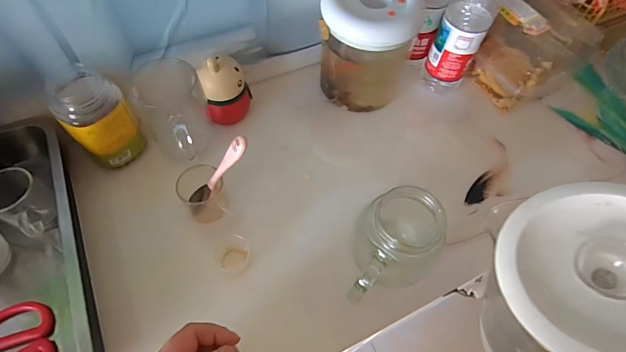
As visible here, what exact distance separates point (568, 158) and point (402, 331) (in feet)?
2.78

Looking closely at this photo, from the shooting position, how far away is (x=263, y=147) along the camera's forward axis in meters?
0.62

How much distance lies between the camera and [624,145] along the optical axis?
21.96 inches

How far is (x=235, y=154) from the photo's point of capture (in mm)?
407

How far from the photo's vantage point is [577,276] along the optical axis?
0.22 meters

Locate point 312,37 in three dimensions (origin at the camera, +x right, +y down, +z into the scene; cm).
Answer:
(0.0, -21.2, 56.8)

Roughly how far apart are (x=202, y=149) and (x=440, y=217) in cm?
32.2

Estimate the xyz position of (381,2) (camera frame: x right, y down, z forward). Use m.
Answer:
(0.087, -0.220, 0.469)

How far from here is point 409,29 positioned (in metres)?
0.47

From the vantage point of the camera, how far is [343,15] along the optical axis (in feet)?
1.52

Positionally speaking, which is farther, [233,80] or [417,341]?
[417,341]

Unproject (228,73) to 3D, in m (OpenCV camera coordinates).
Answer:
(-0.109, -0.133, 0.480)

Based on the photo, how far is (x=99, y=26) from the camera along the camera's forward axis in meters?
0.41

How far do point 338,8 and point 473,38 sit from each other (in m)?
0.19

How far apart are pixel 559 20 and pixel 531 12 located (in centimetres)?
8.0

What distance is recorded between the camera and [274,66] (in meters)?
0.57

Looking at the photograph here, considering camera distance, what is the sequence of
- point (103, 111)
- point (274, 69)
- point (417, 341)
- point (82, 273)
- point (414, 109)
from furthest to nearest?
point (417, 341) → point (414, 109) → point (274, 69) → point (103, 111) → point (82, 273)

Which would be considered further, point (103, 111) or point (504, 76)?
point (504, 76)

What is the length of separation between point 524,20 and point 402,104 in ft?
0.70

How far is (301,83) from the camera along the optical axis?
605 millimetres

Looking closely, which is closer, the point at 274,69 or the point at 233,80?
the point at 233,80

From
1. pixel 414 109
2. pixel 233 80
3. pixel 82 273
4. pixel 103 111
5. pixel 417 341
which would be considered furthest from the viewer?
pixel 417 341

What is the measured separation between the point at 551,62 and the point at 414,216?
0.36m
